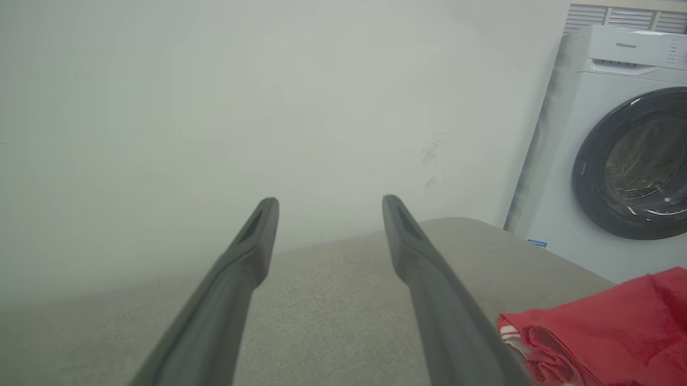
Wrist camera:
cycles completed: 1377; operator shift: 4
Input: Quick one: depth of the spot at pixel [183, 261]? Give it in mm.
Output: Approximately 498 mm
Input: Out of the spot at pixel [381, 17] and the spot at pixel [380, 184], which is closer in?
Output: The spot at pixel [381, 17]
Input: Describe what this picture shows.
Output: Two dark gripper fingers reach over a grey surface beside a pale wall, with a red cloth at the lower right and a white front-loading washing machine behind it.
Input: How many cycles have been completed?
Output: 1377 cycles have been completed.
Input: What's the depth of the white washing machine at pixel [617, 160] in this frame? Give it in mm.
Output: Approximately 856 mm
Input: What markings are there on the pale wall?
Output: There are some faint grey scuff marks on it.
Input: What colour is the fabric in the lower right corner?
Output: Bright red
